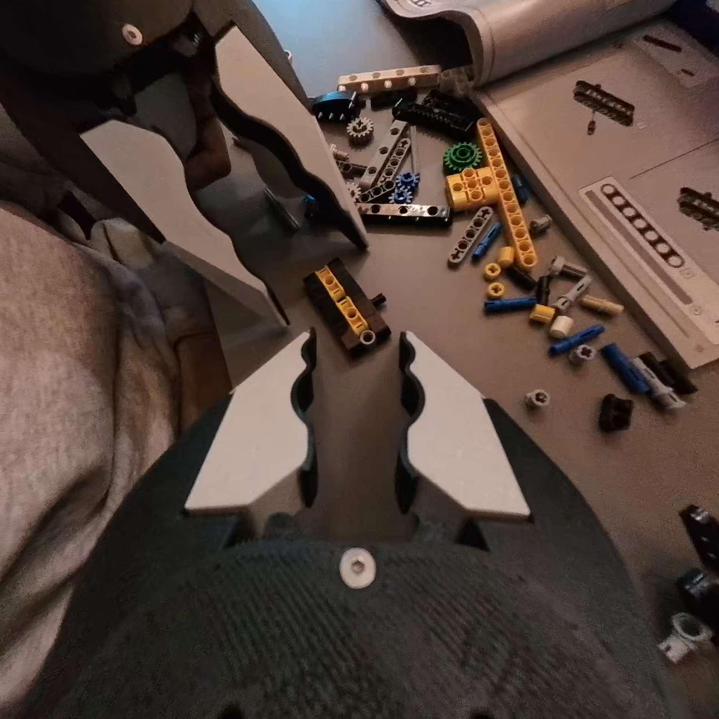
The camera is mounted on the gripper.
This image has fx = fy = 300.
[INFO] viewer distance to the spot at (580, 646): 0.042 m
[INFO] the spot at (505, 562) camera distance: 0.051 m
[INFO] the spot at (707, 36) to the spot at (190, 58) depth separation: 0.055 m
